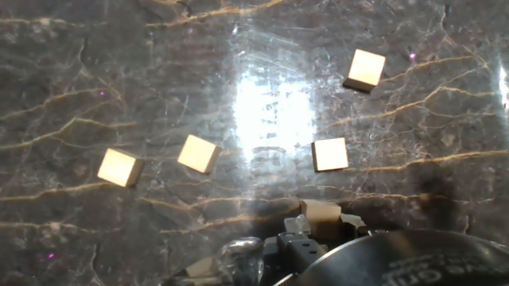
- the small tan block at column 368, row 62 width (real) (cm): 2
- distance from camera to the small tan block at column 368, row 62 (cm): 23
